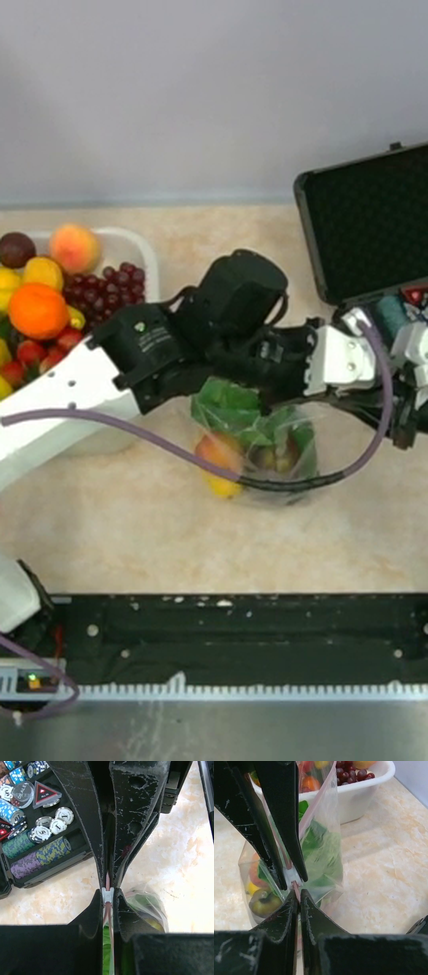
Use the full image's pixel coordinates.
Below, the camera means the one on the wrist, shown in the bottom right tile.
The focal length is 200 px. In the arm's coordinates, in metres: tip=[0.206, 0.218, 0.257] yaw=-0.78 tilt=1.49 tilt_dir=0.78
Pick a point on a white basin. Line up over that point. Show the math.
White basin: pixel (358, 798)
Going straight down, the gripper lands at: (300, 893)
Offset right in the picture ~ 0.144 m
Offset up in the picture ~ 0.325 m
Picture right, in the arm's axes = (cos(yaw), sin(yaw)) = (cos(-0.78), sin(-0.78)) = (0.711, -0.703)
Picture up, in the arm's axes = (-sin(yaw), cos(yaw)) = (0.703, 0.711)
Move = offset right * picture right + offset up * picture up = 0.144 * (0.711, -0.703) + 0.325 * (0.703, 0.711) = (0.331, 0.130) m
New position = tip + move = (0.206, 0.218) + (0.331, 0.130) = (0.537, 0.348) m
Length of the move = sqrt(0.331**2 + 0.130**2) = 0.356 m
Lined up to begin with (within 0.02 m)? 0.356 >= 0.02, so no
